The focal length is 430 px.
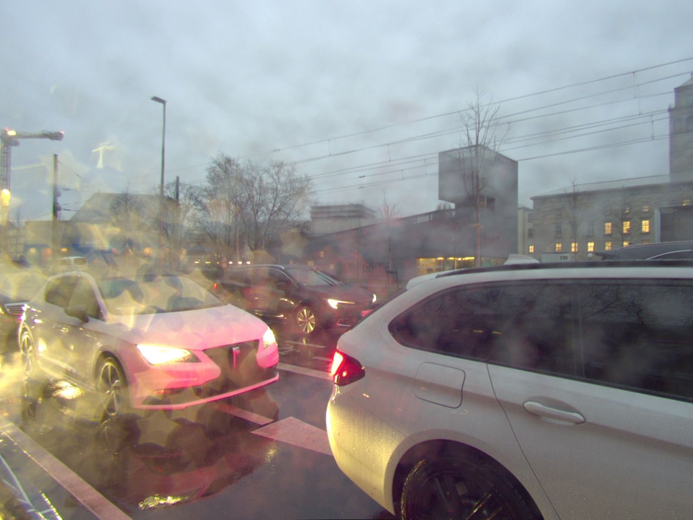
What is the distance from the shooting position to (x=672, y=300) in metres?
1.63

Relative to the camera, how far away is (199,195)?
66.6 meters

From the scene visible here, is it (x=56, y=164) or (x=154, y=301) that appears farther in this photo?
(x=56, y=164)

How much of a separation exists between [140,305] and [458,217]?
133 feet

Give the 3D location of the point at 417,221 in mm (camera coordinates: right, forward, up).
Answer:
(7754, 46986, 4115)

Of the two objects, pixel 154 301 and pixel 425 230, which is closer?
pixel 154 301

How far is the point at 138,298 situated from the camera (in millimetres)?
6850

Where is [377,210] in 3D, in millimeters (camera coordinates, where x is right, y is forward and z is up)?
(1913, 26302, 2945)

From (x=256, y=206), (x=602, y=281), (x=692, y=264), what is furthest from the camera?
(x=256, y=206)

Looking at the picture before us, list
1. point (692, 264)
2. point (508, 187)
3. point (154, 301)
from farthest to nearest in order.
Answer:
point (508, 187), point (154, 301), point (692, 264)

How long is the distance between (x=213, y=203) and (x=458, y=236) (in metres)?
39.1

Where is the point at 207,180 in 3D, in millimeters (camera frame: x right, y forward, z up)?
(-20775, 65050, 11655)

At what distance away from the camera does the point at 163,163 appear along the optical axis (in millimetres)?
19704

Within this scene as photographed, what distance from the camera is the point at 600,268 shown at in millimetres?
1788

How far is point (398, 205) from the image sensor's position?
2567cm

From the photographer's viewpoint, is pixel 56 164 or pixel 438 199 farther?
pixel 438 199

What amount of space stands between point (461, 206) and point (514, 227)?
21.6 ft

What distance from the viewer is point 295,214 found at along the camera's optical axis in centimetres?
7967

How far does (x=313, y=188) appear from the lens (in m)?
78.8

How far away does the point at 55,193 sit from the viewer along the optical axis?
1341 inches

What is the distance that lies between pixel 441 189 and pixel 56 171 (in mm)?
34362

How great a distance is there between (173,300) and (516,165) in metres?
49.0

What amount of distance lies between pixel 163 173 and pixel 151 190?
5952 centimetres
